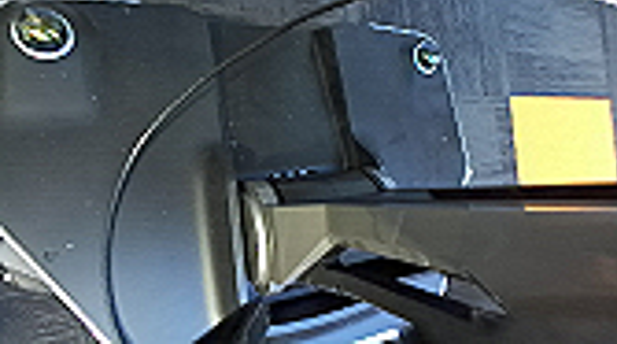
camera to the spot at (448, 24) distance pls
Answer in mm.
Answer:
1016
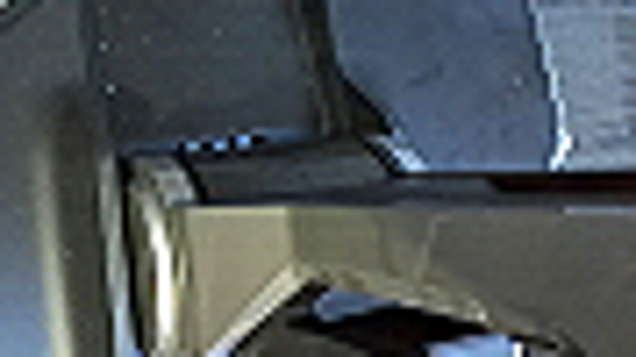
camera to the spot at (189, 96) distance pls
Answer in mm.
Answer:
462
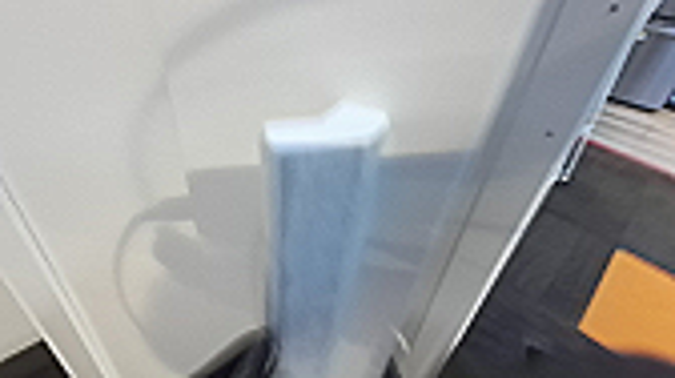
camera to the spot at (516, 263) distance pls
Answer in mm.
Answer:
1551
